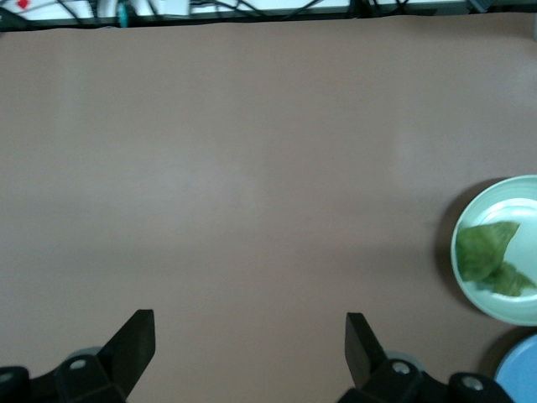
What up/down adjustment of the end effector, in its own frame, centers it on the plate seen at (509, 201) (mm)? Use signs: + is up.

43

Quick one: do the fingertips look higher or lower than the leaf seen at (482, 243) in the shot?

Lower.

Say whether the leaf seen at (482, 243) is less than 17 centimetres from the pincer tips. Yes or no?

No.

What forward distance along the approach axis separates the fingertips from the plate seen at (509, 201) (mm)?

281

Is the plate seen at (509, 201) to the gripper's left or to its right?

right

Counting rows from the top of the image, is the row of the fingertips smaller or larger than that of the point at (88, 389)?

Smaller.

